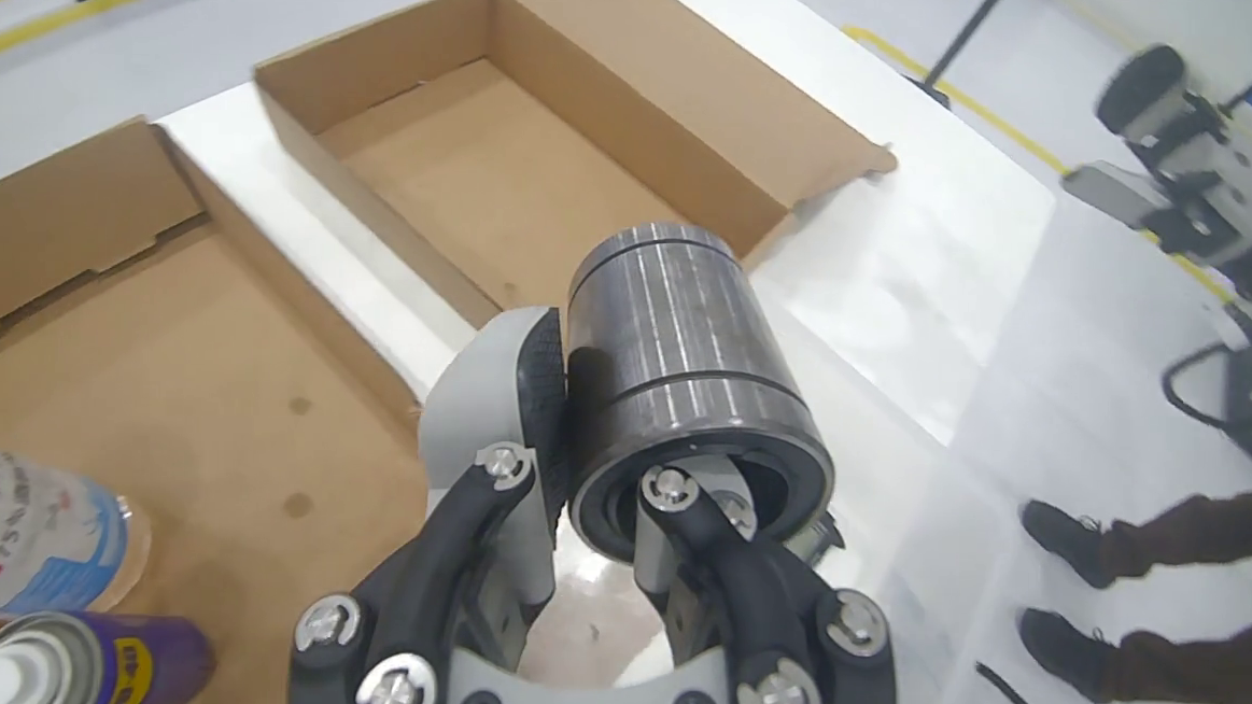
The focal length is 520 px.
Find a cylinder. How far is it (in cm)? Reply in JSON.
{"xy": [676, 363], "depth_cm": 10.9}
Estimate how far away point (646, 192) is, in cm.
43.6
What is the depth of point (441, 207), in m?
0.384
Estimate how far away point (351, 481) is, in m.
0.287
